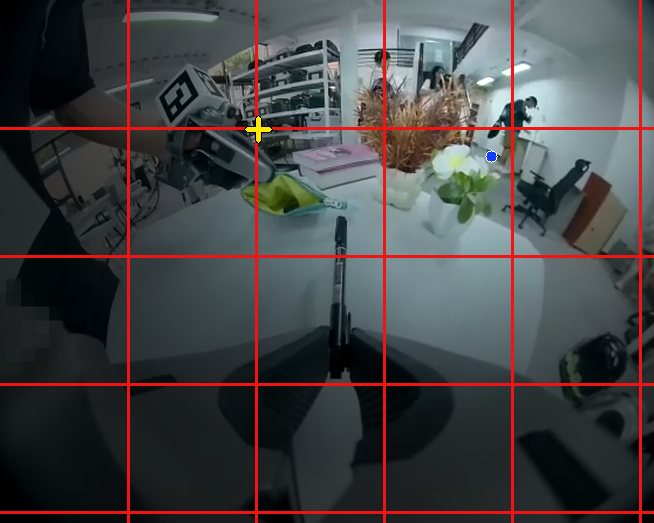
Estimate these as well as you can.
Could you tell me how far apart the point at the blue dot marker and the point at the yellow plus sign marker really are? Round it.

~463 cm

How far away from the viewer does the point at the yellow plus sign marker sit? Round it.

~289 cm

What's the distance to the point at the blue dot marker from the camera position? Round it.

~219 cm

